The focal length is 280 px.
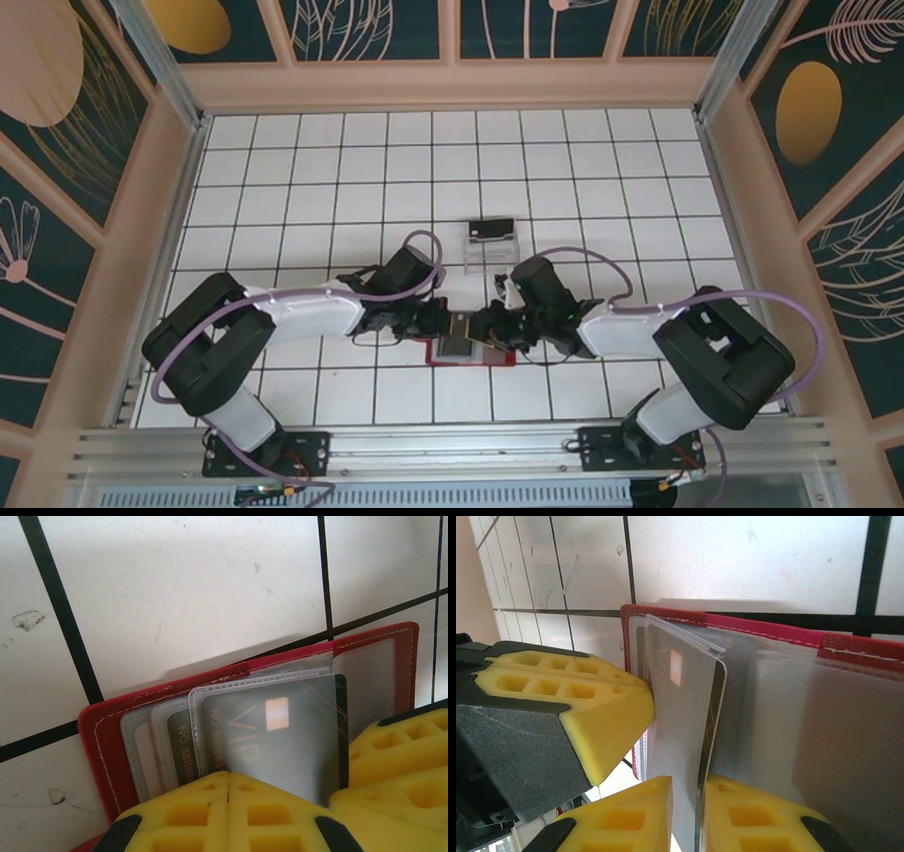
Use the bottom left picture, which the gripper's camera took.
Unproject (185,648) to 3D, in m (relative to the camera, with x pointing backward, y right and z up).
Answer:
(-0.090, -0.012, 0.012)

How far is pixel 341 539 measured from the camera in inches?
4.64

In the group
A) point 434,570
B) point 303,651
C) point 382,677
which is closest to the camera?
point 303,651

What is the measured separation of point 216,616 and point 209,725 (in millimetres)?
36

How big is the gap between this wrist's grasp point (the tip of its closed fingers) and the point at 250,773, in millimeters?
9

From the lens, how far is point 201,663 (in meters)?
0.094

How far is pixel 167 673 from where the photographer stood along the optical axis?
0.290 ft

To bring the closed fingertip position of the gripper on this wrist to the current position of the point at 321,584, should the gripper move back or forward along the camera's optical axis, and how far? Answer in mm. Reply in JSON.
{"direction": "forward", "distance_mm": 23}

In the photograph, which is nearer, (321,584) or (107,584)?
(107,584)

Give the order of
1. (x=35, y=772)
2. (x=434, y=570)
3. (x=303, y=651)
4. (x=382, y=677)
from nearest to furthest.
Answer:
(x=35, y=772)
(x=303, y=651)
(x=382, y=677)
(x=434, y=570)

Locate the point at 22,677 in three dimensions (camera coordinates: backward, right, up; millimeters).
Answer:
(-69, -50, 2)

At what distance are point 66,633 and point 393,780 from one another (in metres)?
0.108

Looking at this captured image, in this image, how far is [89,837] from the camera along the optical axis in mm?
84

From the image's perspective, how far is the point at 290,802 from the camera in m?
0.070

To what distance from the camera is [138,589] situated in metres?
0.079

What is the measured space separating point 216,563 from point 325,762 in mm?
80

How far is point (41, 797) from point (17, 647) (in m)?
0.041

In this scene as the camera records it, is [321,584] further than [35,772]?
Yes

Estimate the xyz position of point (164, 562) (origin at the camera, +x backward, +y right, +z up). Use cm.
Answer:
(-8.2, -1.7, 3.6)

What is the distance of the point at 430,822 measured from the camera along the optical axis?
0.072 m

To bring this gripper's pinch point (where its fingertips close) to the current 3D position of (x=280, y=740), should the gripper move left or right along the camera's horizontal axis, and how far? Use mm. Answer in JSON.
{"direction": "right", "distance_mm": 18}

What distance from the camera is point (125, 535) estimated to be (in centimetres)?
7.5

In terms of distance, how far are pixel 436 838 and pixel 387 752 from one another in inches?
1.51

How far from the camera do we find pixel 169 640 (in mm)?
87

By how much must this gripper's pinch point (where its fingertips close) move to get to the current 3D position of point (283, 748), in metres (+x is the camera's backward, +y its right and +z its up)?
(-0.003, 0.020, 0.012)

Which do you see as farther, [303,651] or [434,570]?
[434,570]

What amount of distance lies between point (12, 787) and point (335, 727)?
10.1 centimetres
